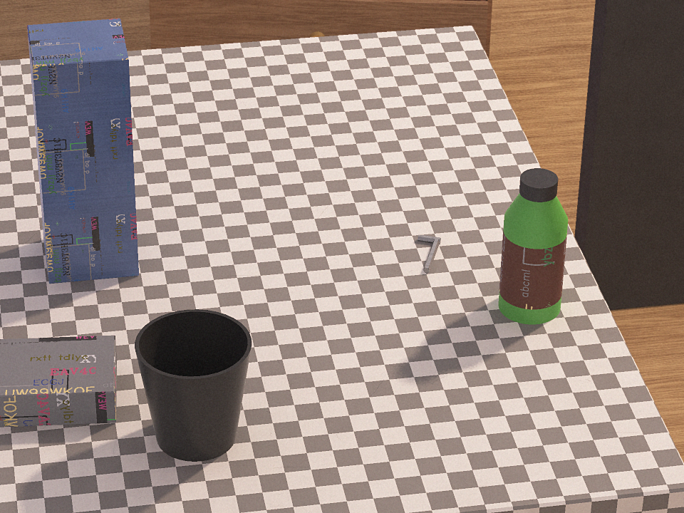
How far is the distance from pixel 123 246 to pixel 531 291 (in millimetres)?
338

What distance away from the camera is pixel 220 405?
5.169ft

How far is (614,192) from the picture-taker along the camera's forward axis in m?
3.236

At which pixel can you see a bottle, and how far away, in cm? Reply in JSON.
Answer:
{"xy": [534, 251], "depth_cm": 171.6}

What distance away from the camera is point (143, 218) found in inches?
73.97

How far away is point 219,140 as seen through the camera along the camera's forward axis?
1989 millimetres

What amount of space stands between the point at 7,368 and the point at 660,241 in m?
1.816

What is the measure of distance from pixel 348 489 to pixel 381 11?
2.116 metres

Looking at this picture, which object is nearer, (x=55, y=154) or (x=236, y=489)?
(x=236, y=489)

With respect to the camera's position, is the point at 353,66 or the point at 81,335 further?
the point at 353,66

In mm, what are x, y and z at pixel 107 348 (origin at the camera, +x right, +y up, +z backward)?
(-181, -71, -1671)

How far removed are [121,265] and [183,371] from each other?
0.190 m

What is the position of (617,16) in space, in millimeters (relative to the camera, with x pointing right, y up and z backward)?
(390, 341, -3065)

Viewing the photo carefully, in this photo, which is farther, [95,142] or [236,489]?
[95,142]

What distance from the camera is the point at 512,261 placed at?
173.1 cm

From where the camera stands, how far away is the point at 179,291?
1789mm

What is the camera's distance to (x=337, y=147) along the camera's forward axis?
6.501ft

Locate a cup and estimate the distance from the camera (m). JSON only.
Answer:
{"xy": [194, 402], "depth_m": 1.565}

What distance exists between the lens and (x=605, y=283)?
332.9 cm
